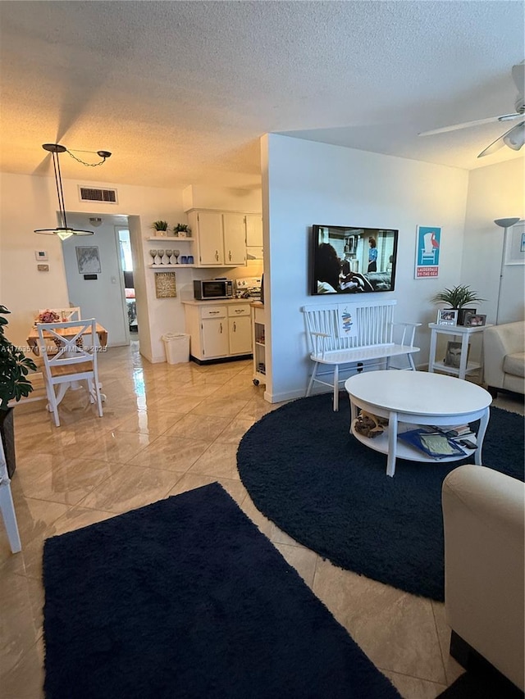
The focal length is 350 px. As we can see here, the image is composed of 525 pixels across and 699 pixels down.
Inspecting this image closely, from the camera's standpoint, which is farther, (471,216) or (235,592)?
(471,216)

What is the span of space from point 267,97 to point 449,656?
10.4ft

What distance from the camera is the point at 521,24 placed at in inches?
71.9

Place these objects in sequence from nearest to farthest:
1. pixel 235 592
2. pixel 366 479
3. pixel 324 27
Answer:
pixel 235 592 < pixel 324 27 < pixel 366 479

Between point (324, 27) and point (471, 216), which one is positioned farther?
point (471, 216)

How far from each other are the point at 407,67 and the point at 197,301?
12.1 ft

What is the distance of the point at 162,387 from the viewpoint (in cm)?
424

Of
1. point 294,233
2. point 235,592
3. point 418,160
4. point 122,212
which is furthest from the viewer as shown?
point 122,212

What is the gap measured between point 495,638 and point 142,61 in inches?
119

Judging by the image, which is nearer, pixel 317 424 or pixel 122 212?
pixel 317 424

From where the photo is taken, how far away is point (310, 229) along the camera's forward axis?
3.54m

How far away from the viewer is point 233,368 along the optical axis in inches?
197

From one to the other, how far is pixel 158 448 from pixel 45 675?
1.56 meters

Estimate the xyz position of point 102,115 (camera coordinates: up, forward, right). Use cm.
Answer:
(179, 270, -122)

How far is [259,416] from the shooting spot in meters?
3.31

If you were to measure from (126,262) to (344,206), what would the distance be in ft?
18.6

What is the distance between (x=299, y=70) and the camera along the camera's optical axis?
2148 mm

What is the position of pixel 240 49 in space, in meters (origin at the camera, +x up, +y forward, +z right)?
(1.64, 1.93, -0.12)

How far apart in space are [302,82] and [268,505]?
8.66ft

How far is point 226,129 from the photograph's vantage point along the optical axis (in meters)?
3.04

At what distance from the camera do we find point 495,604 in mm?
1007

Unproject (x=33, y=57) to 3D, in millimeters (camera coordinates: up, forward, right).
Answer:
(1628, 1976, -1278)

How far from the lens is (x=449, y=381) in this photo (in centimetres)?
261
